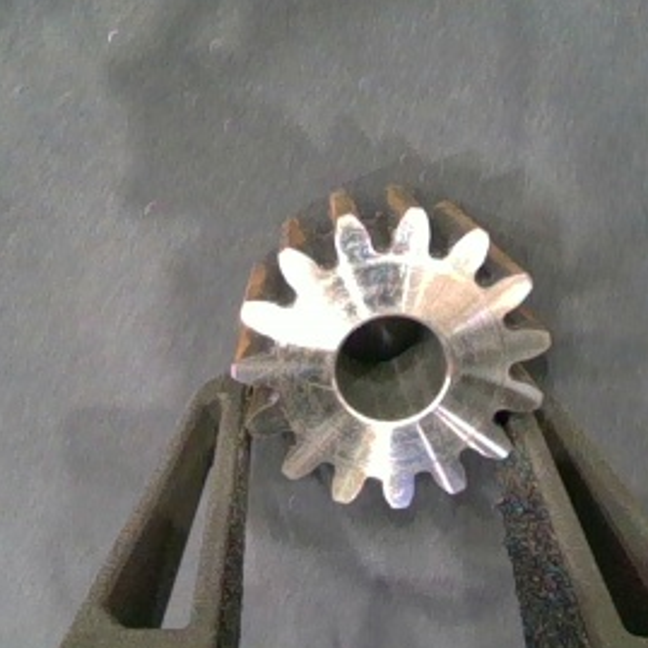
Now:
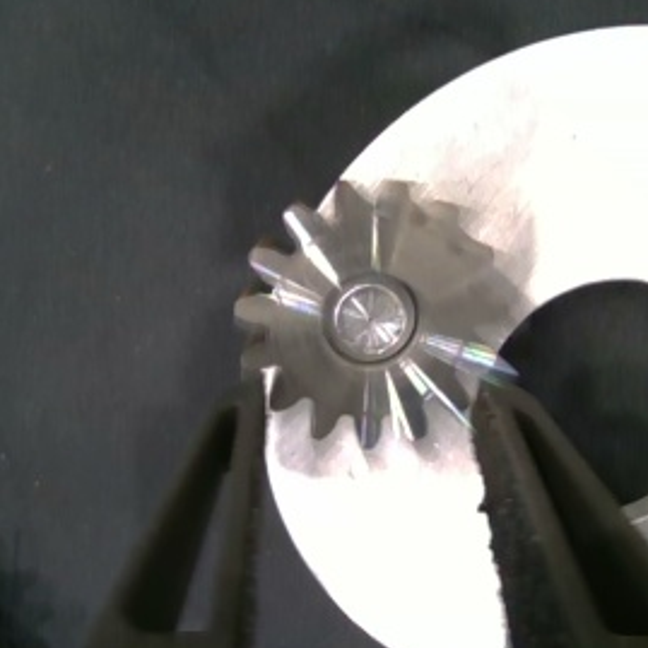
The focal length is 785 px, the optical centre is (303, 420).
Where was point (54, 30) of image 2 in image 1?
out of view
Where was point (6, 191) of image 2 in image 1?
out of view
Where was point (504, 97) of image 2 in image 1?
out of view
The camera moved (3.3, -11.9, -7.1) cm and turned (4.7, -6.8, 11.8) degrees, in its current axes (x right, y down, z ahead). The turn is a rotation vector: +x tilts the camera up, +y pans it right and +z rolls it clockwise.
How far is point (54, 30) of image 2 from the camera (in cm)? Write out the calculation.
Same point in image 1: out of view, so can't triangulate
Depth ≈ 14.4 cm
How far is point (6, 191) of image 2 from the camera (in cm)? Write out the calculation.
Same point in image 1: out of view, so can't triangulate
Depth ≈ 15.2 cm
